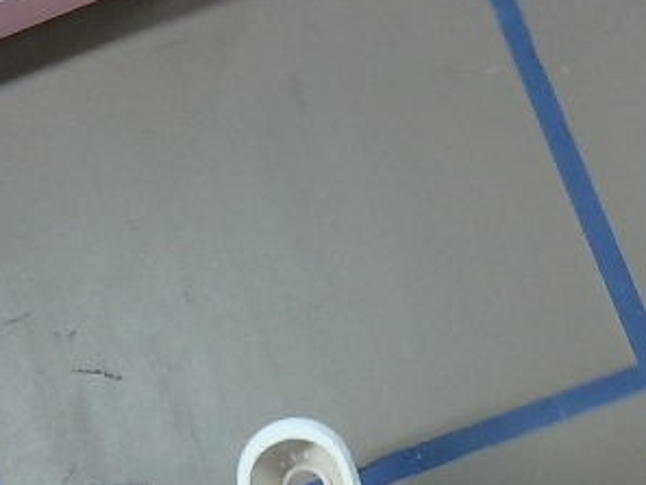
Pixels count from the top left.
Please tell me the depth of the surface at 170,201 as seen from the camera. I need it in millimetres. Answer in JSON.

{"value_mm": 389}

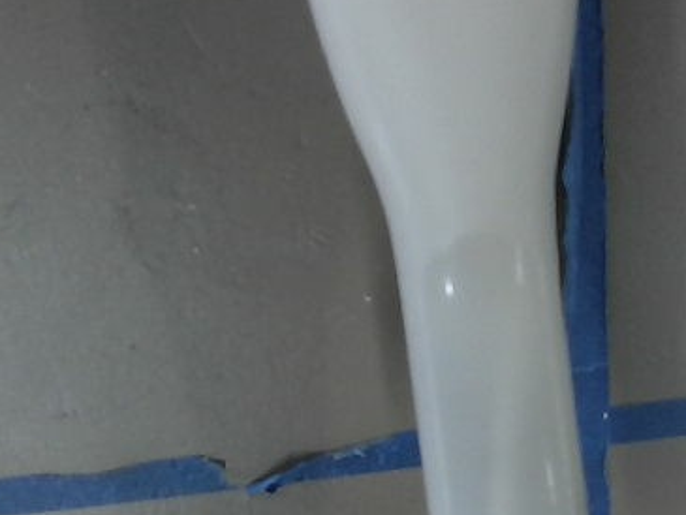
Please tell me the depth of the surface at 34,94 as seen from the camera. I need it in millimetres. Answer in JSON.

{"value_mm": 172}

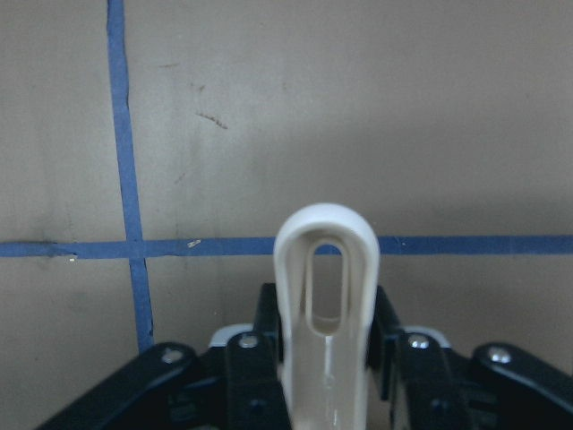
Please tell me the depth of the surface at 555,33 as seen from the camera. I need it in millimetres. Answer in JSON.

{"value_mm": 196}

